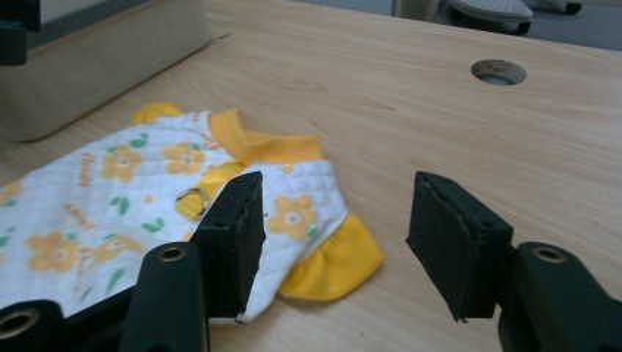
- farther object (the dress at (148, 198) | the point at (390, 288)): dress at (148, 198)
- the point at (101, 264) or the point at (31, 147) farther away: point at (31, 147)
- depth reading for the point at (15, 226) (meters): 0.18
